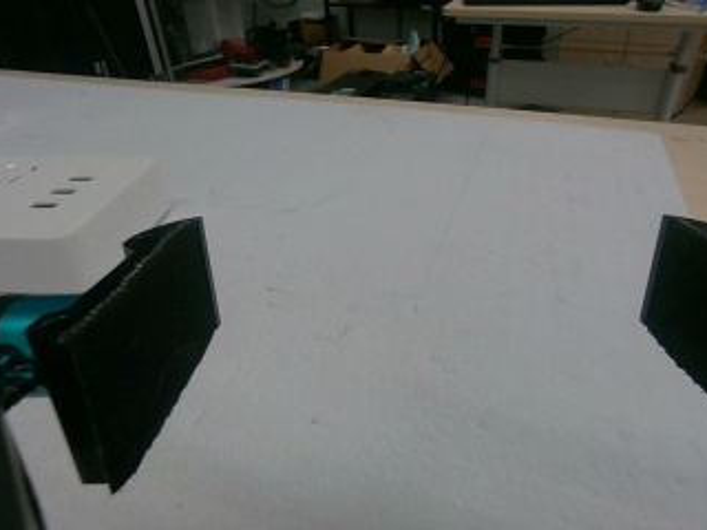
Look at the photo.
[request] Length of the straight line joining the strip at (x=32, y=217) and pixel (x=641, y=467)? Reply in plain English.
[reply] The 3D distance between the strip at (x=32, y=217) and pixel (x=641, y=467) comes to 10.0 inches.
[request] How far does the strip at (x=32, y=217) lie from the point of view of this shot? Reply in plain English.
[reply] In this image, the depth of the strip at (x=32, y=217) is roughly 8.7 inches.
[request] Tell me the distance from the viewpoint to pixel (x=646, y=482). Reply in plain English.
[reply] In camera coordinates, pixel (x=646, y=482) has a depth of 5.1 inches.
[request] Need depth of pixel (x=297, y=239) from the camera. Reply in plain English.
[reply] Seen from the camera, pixel (x=297, y=239) lies at a depth of 9.8 inches.
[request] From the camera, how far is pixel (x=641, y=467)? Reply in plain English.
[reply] Measured from the camera, pixel (x=641, y=467) is 5.3 inches away.
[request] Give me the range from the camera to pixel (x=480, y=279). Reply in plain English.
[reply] The distance from the camera to pixel (x=480, y=279) is 8.4 inches.
